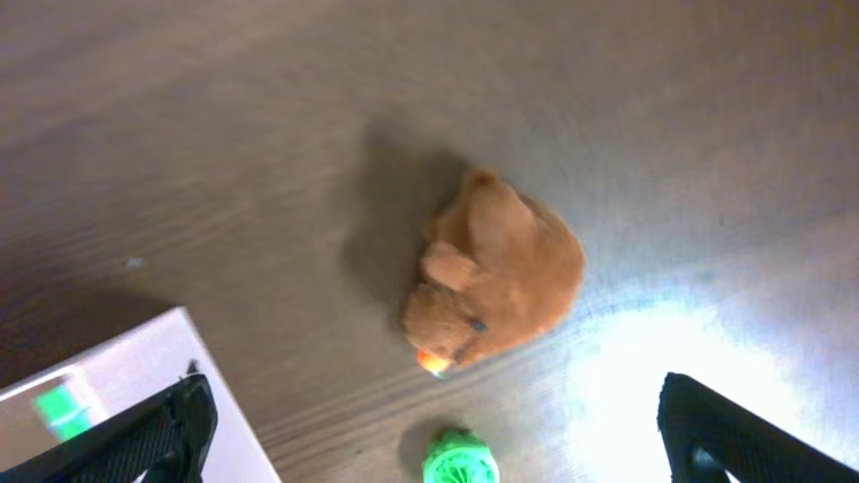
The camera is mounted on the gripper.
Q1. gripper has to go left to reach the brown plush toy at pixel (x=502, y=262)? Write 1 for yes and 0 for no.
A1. 0

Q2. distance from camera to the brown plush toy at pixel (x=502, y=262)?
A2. Maybe 8.7 inches.

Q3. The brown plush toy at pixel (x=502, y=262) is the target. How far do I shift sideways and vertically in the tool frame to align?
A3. Move 1.5 inches to the right and 1.2 inches down.

